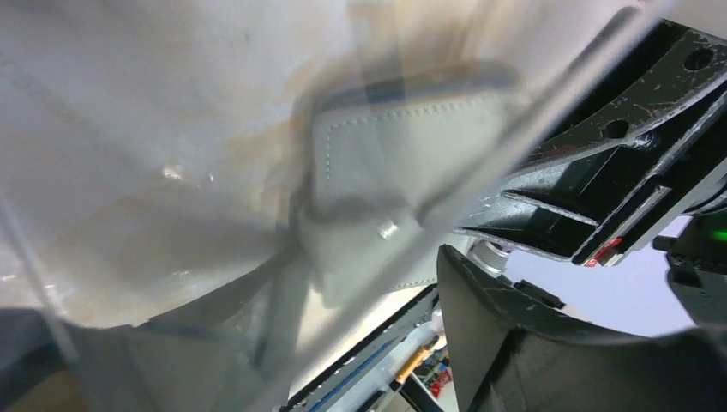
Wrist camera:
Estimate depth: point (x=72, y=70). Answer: ~5.8cm
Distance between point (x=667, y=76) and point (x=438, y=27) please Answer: ~8.7cm
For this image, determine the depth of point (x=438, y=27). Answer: ~12.2cm
